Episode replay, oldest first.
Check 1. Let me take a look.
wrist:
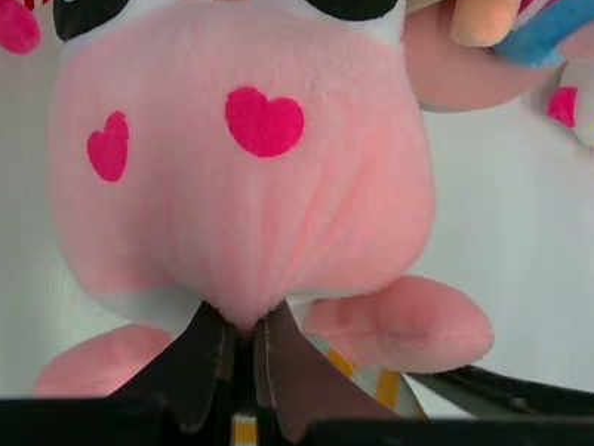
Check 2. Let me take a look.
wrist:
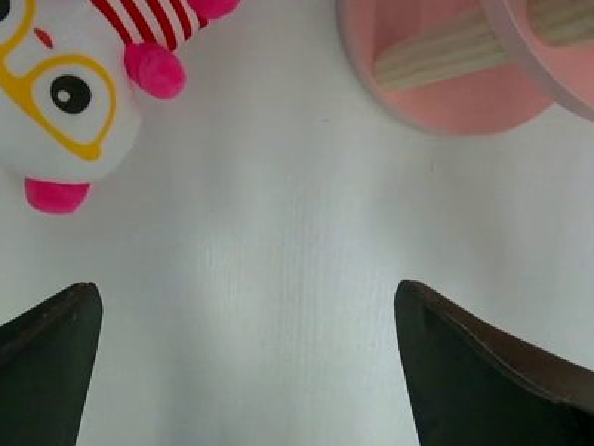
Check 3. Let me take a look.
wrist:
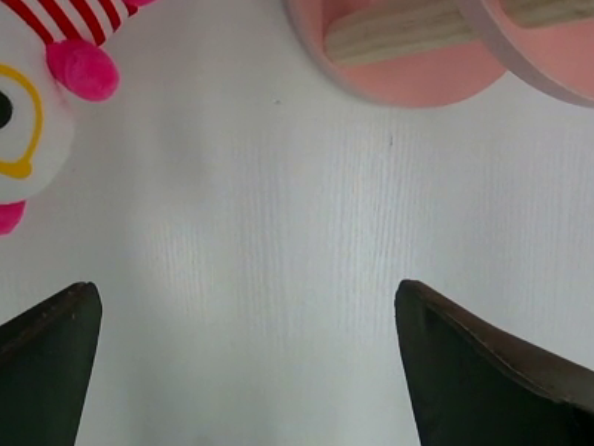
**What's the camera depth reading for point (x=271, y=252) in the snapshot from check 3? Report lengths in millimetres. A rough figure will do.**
396

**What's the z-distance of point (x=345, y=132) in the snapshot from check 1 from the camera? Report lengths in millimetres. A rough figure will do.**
119

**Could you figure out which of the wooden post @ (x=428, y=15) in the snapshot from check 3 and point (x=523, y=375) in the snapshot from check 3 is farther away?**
wooden post @ (x=428, y=15) in the snapshot from check 3

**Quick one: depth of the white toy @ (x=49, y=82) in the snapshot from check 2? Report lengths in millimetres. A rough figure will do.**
296

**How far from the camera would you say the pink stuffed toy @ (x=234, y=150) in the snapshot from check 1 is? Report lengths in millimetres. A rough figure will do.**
111

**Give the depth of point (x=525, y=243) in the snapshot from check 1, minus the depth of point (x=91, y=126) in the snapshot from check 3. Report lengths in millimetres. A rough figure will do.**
251

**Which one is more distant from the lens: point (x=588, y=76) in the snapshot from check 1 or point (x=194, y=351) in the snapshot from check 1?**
point (x=588, y=76) in the snapshot from check 1

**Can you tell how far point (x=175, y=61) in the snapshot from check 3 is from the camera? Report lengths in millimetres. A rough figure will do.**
355

